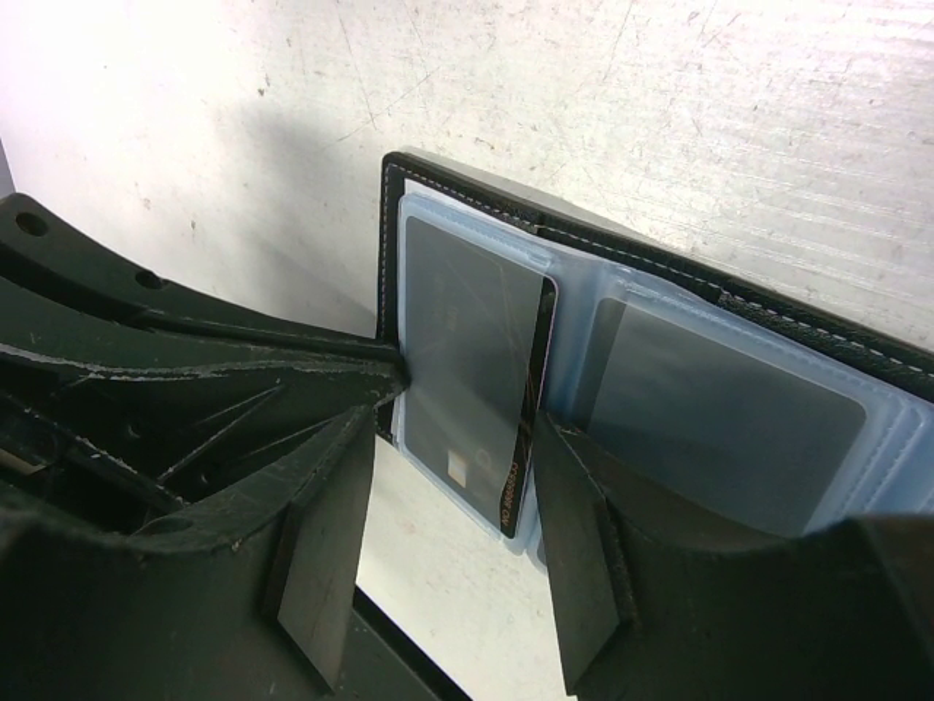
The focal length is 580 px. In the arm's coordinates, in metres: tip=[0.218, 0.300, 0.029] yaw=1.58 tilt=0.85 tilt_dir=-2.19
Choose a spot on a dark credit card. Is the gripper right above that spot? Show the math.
Dark credit card: pixel (467, 351)
Going straight down, the gripper lands at: (495, 397)
Offset right in the image ≈ -0.010 m
Offset up in the image ≈ 0.011 m
Image right, in the arm's axes = (cos(yaw), sin(yaw)) = (cos(1.58), sin(1.58)) = (-0.009, 1.000)
Image up, in the arm's axes = (-sin(yaw), cos(yaw)) = (-1.000, -0.009)
Move = offset right × image right + offset up × image up = -0.010 × (-0.009, 1.000) + 0.011 × (-1.000, -0.009) = (-0.011, -0.010) m
New position = tip + move = (0.218, 0.300) + (-0.011, -0.010) = (0.207, 0.290) m
Length of the move = √((-0.011)² + (-0.010)²) = 0.015 m
Lined up (within 0.02 m)? 0.015 < 0.02, so yes
